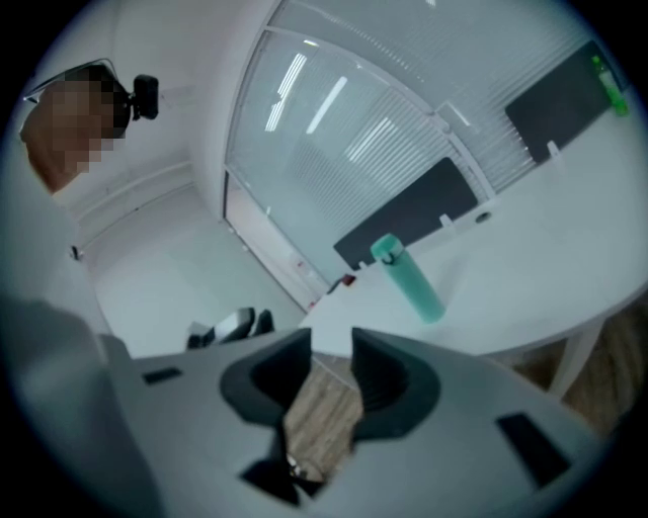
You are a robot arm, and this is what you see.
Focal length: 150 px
Estimate the distance from the camera to the surface at (326, 134). Report lengths in centimetres.
Answer: 67.5 centimeters
Range to the surface at (312, 246)? Report lengths in centimetres.
Answer: 119.4 centimeters
Estimate the distance from the camera to the surface at (318, 188). Report lengths in centimetres.
Answer: 88.8 centimeters
Can you tell how far the surface at (246, 259) is from the camera? Report lengths in centimetres.
Answer: 195.7 centimeters
Range to the surface at (190, 309)? Report lengths in centimetres.
Answer: 137.1 centimeters
Find the distance between the surface at (212, 131) and the camera. Report lengths in centimetres.
Answer: 110.6 centimeters
